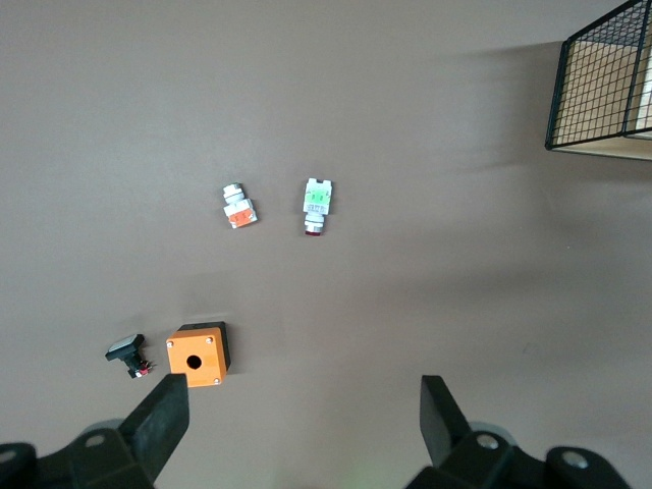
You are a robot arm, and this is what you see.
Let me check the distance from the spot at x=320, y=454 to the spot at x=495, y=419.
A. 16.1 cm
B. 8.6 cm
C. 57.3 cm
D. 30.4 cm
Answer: D
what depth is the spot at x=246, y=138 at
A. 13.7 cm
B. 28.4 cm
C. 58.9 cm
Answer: C
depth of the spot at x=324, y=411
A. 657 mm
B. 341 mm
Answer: A
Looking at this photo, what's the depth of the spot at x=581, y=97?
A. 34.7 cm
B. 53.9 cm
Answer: B
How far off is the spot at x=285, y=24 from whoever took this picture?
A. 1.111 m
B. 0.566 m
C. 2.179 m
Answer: B
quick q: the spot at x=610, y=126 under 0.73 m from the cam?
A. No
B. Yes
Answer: B
